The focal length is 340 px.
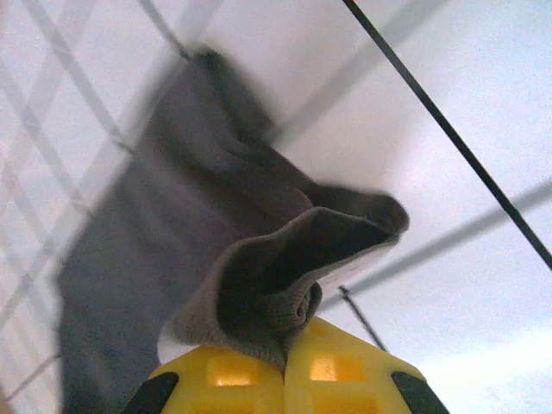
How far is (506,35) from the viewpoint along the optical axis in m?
0.141

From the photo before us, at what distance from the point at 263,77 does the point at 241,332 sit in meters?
0.164

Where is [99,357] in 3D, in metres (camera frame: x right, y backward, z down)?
(-0.192, -0.368, 0.160)

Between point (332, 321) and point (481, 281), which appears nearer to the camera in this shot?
point (481, 281)

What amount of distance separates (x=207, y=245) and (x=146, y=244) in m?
0.075

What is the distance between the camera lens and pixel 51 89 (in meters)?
0.316

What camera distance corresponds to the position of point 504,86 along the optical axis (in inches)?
5.74

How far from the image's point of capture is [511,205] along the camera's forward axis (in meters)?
0.154

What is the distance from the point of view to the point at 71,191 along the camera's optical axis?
33.9cm

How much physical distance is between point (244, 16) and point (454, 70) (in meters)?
0.121

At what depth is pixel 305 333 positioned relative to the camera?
0.080 metres

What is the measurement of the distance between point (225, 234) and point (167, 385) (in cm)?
17.1

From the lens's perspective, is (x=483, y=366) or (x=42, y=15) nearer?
(x=483, y=366)

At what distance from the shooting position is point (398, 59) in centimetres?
16.4

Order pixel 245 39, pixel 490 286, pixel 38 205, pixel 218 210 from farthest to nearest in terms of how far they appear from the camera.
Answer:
pixel 38 205
pixel 218 210
pixel 245 39
pixel 490 286

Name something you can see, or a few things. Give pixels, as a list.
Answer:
- rolled hem (304, 304)

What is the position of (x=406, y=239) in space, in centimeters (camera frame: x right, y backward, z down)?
(7.0, -18.2, 1.5)

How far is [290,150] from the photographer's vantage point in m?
0.205
